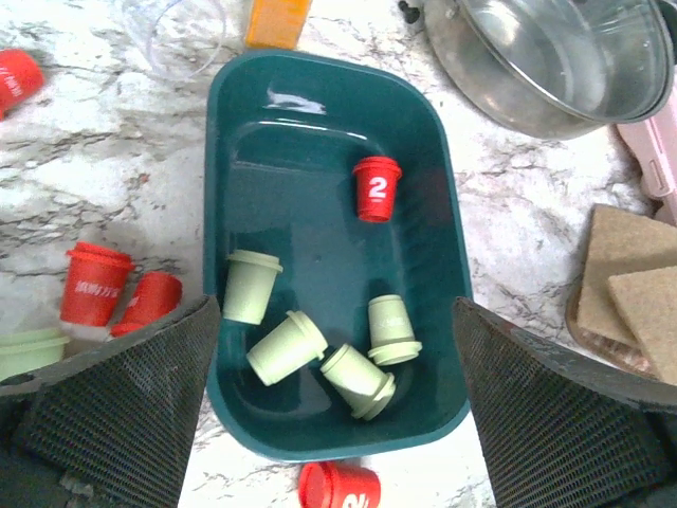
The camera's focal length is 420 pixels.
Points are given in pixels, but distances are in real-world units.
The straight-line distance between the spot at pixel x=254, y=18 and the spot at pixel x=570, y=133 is 30 cm.
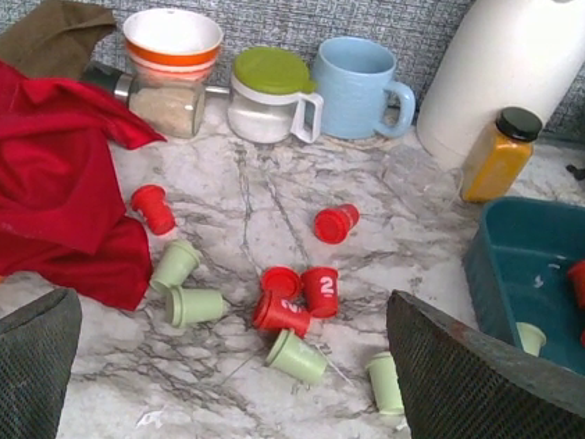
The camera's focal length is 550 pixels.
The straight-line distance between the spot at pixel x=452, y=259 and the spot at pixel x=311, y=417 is 24 cm.
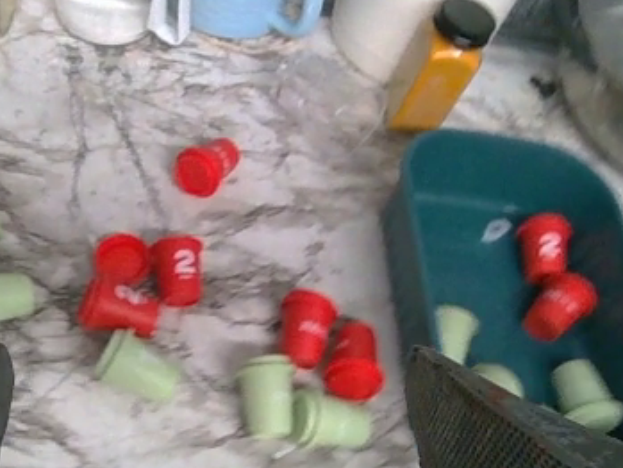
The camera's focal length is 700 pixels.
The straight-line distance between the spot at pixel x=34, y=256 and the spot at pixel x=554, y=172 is 38 cm.
